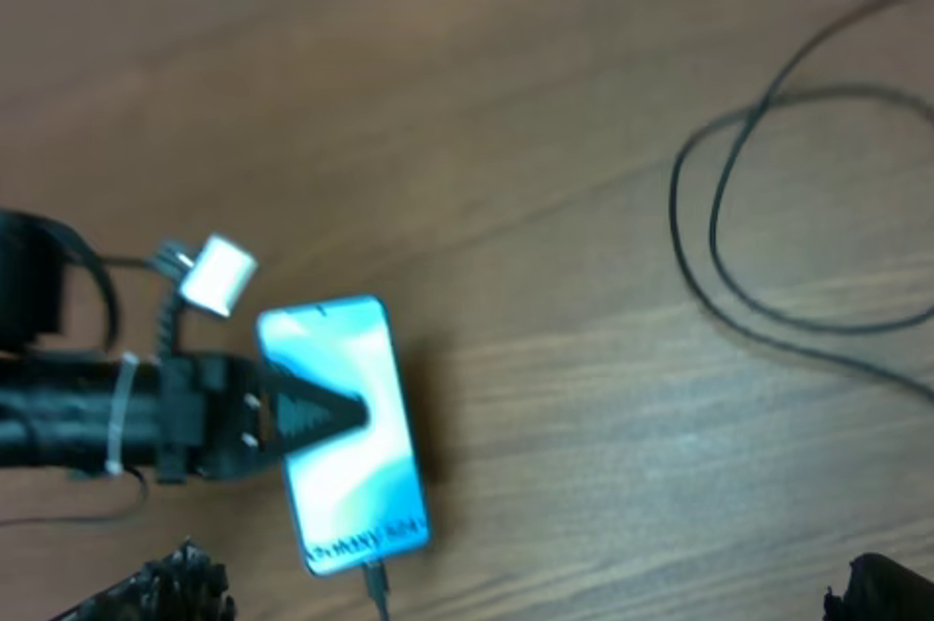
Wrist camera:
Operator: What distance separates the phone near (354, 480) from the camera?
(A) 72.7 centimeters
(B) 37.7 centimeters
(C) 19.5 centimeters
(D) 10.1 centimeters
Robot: B
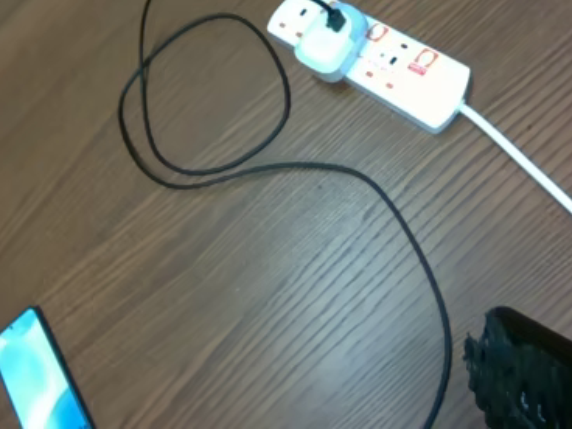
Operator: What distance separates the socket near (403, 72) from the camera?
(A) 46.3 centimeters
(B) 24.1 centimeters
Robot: A
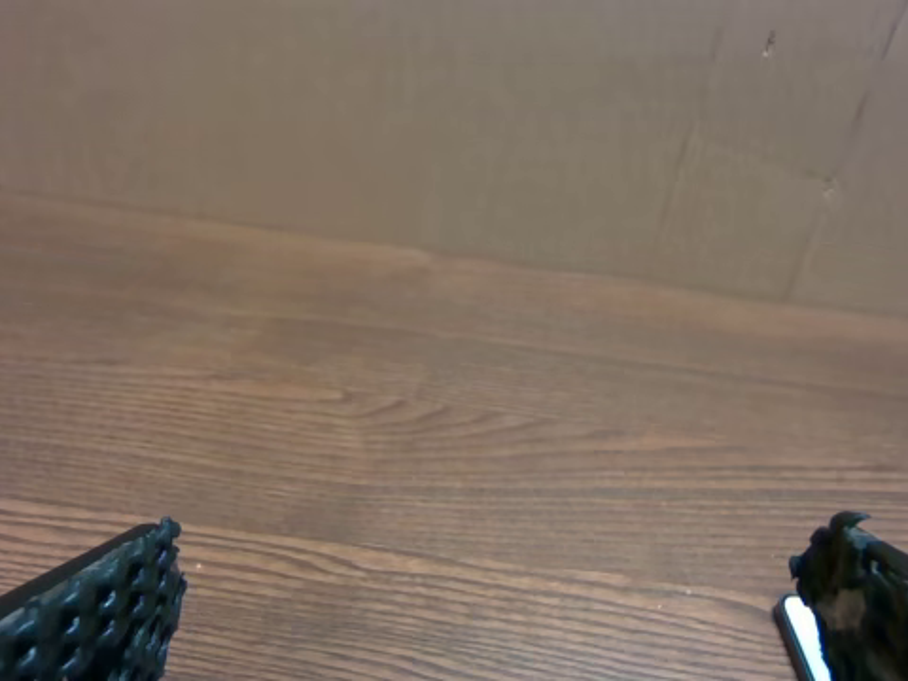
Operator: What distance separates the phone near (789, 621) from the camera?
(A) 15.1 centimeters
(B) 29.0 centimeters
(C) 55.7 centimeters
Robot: B
